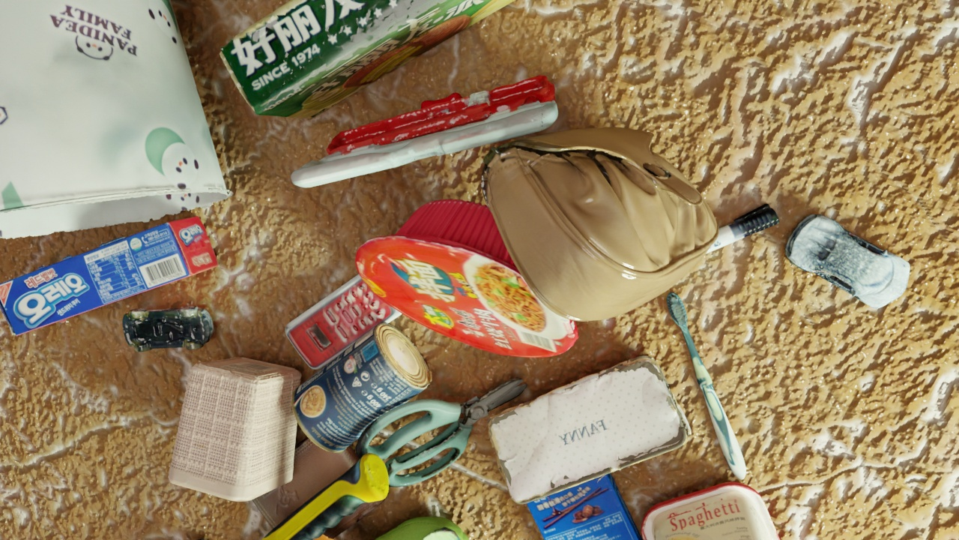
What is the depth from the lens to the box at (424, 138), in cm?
55.0
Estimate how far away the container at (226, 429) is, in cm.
65.6
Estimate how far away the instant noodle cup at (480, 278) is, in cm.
57.6
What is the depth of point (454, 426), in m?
0.634
